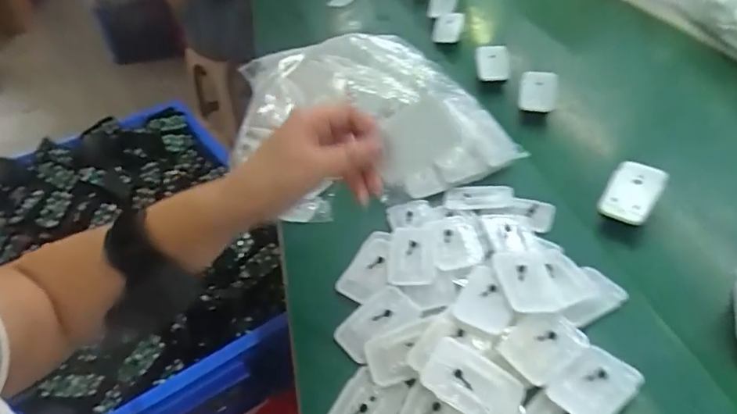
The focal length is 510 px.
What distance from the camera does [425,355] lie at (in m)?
0.39

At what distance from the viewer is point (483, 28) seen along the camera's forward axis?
33.65 inches

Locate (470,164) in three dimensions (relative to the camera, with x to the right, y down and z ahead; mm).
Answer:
(109, -45, 540)

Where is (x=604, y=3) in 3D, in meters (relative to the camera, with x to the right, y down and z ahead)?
(0.434, -0.375, 0.935)

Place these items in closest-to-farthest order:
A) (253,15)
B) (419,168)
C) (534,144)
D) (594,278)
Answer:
(594,278) → (419,168) → (534,144) → (253,15)

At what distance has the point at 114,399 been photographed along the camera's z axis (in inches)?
21.15

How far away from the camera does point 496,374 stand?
37.1 cm

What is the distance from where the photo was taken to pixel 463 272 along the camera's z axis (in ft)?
1.47

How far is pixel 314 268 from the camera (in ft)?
1.80

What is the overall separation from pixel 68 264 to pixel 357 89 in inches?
12.66

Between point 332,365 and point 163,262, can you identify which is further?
point 332,365

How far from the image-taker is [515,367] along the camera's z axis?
1.225 ft

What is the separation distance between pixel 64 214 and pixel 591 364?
27.54 inches

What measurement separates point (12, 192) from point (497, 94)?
71.2 cm

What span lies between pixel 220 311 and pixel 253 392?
0.11m

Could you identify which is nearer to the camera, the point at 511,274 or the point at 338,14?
the point at 511,274

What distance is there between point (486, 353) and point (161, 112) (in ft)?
2.33

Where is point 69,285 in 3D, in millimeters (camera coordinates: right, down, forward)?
(-211, 56, 358)

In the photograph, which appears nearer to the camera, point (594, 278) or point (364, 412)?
point (364, 412)

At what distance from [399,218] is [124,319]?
267 mm

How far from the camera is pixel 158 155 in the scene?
0.80 meters

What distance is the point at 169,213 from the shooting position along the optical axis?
0.36m

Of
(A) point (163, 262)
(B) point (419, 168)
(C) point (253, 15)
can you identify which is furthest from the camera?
(C) point (253, 15)
